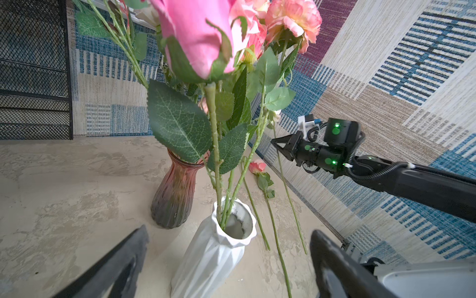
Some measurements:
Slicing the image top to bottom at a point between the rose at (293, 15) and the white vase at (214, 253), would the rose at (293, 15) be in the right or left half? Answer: right
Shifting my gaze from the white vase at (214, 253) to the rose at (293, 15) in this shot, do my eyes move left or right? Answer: right
